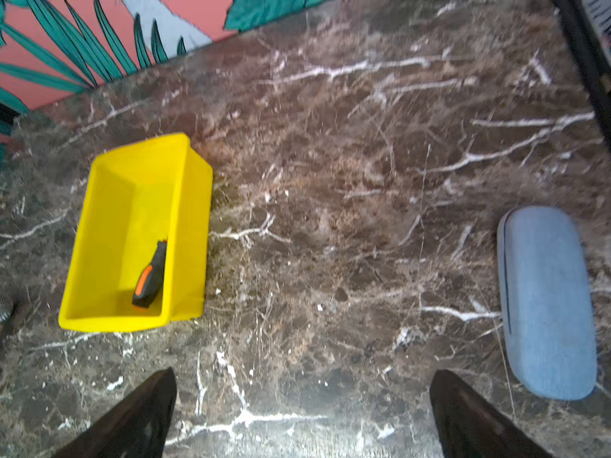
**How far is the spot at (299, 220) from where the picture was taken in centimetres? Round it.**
about 34 cm

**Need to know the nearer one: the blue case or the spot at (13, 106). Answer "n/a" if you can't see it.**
the blue case

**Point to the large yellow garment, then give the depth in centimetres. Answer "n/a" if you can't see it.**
n/a

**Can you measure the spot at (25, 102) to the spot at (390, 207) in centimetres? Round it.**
about 89 cm

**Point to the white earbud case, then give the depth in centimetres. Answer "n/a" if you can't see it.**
n/a

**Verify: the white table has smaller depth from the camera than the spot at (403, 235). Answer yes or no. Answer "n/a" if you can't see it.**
n/a

